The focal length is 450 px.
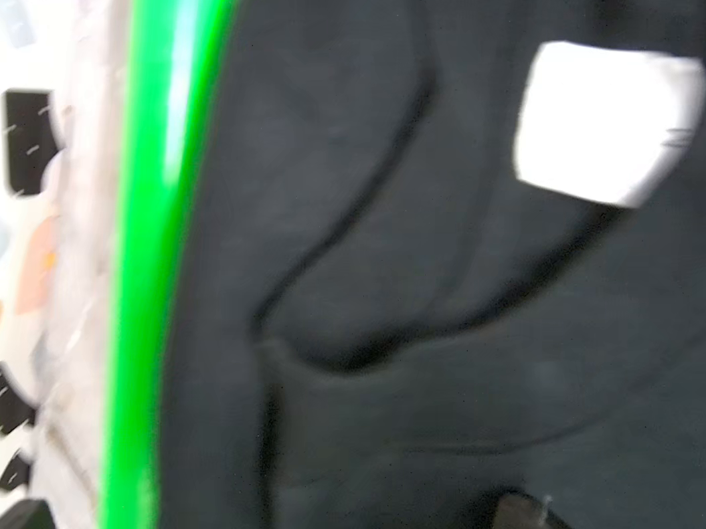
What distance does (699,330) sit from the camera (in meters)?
0.102

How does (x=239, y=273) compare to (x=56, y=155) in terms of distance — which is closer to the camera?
(x=239, y=273)

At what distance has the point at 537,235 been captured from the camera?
10.3 cm

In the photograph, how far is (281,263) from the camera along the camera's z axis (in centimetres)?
10.0

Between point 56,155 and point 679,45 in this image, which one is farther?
point 56,155

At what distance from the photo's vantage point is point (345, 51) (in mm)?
94

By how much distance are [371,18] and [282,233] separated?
0.150ft

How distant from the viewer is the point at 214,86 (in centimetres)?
8.9

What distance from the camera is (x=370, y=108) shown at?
97 millimetres

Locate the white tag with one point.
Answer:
[609,121]

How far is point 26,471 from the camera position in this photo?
0.252 meters

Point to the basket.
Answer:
[179, 77]

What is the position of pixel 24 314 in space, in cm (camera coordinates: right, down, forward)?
(-19.2, 2.8, 23.5)

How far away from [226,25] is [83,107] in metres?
0.189

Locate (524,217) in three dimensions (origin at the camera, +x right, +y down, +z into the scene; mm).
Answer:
(35, -10, 103)

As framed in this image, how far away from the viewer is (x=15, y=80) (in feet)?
0.688

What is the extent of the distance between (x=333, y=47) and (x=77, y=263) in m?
0.212

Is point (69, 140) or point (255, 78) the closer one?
point (255, 78)

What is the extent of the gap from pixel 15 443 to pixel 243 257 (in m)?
0.253
